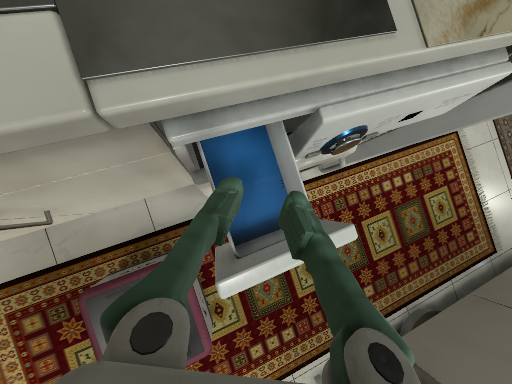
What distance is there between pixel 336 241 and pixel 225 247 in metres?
0.194

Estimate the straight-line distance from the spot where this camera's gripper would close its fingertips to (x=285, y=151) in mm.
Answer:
183

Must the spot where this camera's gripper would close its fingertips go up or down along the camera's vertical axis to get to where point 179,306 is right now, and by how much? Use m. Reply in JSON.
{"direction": "down", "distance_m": 0.025}

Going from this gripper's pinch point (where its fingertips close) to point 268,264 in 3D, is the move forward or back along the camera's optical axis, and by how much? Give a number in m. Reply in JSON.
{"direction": "forward", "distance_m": 0.083}

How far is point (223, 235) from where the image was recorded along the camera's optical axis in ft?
0.333

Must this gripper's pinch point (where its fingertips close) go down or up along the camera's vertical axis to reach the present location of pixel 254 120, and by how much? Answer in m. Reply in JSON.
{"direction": "up", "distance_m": 0.094}

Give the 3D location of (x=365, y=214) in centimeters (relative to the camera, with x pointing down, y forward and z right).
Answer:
(14.7, 123.6, 71.7)

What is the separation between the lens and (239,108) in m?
0.224

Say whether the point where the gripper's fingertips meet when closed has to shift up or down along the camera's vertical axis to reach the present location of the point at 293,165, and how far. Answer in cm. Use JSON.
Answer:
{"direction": "up", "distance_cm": 4.8}

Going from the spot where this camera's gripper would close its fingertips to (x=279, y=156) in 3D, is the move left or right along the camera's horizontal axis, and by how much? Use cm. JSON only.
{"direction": "right", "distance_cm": 3.7}

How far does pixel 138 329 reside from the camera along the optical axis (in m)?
0.046

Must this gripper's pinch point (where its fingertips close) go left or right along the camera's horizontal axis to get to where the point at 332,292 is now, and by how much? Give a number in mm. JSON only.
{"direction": "right", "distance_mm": 28}

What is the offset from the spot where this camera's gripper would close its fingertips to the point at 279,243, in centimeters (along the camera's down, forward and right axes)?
(6.5, 13.0, 2.9)

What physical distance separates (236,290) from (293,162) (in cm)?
18.8

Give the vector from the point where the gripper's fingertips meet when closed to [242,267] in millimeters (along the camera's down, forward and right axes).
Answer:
(81, 86, -20)

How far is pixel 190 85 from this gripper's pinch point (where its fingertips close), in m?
0.123

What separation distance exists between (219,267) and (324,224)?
0.164 metres

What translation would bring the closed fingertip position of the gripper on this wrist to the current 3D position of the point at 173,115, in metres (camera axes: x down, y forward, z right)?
(-0.083, 0.051, -0.086)

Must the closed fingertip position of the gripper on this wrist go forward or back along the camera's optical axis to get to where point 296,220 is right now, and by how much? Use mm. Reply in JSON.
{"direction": "back", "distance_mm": 25}

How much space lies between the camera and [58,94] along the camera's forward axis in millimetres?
142
